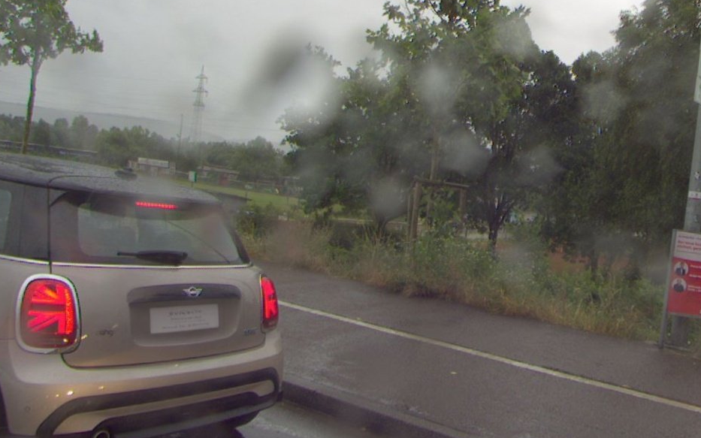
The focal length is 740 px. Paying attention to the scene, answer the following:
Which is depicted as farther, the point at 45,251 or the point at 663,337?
the point at 663,337

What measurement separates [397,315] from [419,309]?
791 millimetres

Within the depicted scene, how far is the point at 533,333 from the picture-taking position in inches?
311

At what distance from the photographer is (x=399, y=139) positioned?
140 ft

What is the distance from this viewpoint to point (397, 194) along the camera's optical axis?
42.6 metres

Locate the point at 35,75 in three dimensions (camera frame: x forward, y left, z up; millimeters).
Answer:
(18614, 7161, 3210)

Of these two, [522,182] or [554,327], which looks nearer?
[554,327]

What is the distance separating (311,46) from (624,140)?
21.1 metres

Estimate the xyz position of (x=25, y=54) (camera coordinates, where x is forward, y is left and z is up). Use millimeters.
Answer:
(18333, 7265, 3618)

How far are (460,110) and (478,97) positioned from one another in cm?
100

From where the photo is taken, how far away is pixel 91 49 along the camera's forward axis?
17881mm

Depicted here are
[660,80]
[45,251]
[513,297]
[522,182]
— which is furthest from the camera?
[522,182]

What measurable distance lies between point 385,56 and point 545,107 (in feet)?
97.8

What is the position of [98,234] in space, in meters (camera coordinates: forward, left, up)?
(3.77, 1.17, -0.07)

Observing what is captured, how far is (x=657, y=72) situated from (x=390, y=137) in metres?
16.0

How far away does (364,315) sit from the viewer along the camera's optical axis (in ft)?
26.2

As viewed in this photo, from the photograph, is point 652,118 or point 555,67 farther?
point 555,67

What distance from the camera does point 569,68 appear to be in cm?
3881

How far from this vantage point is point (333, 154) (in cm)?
5170

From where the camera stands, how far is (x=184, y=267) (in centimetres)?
384

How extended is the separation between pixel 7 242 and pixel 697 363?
614 centimetres

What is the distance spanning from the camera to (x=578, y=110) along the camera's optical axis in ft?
128

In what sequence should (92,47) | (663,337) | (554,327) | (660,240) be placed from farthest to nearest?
(660,240)
(92,47)
(554,327)
(663,337)
